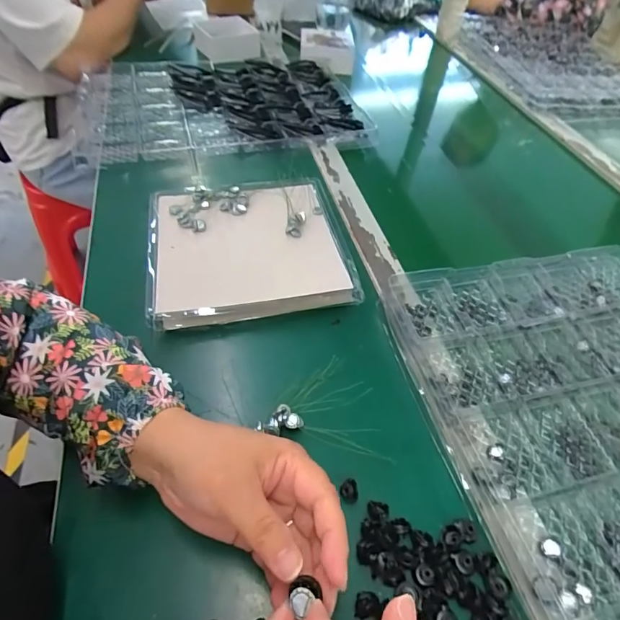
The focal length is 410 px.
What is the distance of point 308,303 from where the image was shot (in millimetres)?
406

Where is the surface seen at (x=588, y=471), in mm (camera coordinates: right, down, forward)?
(215, 125, 316)

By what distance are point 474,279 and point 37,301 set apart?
406 millimetres

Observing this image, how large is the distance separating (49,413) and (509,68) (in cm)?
107.8

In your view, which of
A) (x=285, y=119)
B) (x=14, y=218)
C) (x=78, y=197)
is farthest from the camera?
(x=14, y=218)

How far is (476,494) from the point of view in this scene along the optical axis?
1.014ft

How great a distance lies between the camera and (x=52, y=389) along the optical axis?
280mm

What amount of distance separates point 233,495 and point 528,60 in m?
1.148

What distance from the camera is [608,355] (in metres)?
0.401

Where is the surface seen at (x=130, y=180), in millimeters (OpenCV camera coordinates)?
(-252, -181, 574)

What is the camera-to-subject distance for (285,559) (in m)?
0.199

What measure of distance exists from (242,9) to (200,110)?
0.512 metres

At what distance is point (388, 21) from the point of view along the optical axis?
1196 millimetres

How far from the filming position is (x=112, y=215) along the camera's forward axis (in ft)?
1.727

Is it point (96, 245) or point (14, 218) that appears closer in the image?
point (96, 245)

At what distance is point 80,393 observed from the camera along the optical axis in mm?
270

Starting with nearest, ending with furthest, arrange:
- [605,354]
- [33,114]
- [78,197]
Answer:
1. [605,354]
2. [33,114]
3. [78,197]

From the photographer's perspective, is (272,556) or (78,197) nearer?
(272,556)

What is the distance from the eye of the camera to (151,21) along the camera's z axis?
96.5 centimetres

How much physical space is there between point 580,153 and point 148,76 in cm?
79.2

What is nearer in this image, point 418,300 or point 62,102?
point 418,300

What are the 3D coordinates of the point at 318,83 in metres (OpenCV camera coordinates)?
(0.016, -0.432, 0.783)

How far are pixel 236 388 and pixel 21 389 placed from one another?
0.157 m
